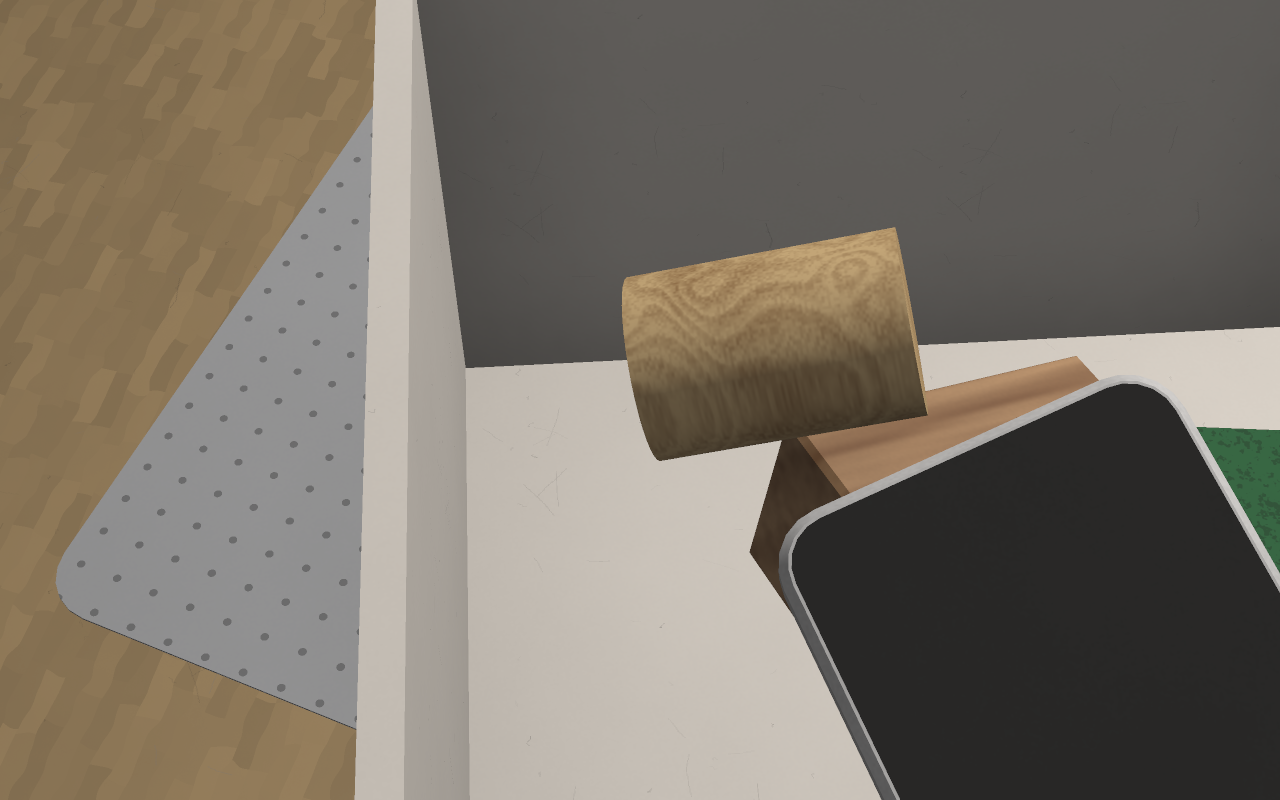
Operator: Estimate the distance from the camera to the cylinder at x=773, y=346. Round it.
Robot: Around 0.31 m.
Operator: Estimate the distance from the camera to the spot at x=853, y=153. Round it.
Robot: Around 0.38 m.
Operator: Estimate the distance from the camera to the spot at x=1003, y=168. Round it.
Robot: Around 0.39 m.
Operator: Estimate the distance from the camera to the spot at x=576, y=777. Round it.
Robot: Around 0.38 m.
